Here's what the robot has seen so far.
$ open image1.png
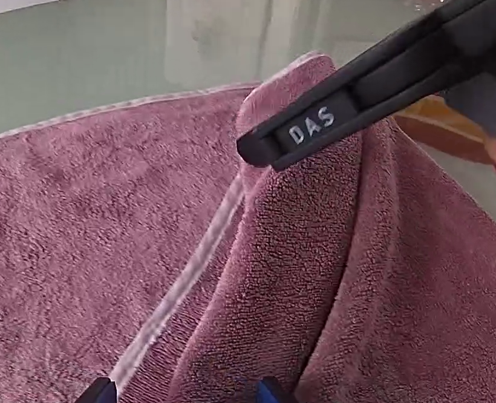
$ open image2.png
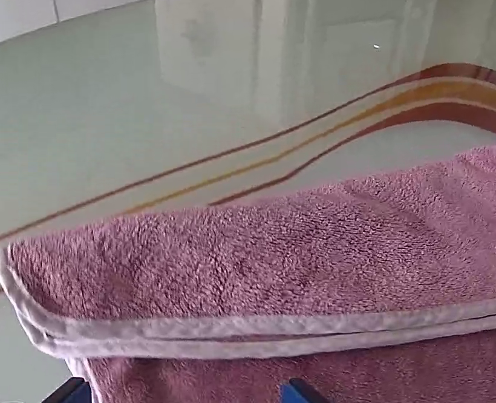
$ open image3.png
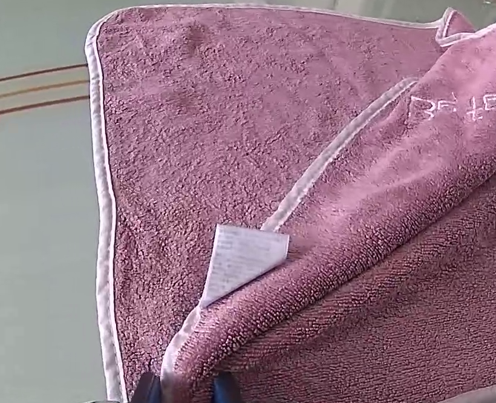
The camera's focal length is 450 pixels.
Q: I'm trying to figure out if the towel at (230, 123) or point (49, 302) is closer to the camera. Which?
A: Should be point (49, 302).
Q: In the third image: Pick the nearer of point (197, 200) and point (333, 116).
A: It's point (197, 200).
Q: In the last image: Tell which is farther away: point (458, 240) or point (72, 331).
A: Looks like point (458, 240).
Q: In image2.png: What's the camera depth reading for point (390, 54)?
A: 45.7 centimetres or so.
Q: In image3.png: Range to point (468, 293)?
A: Roughly 20.8 centimetres.
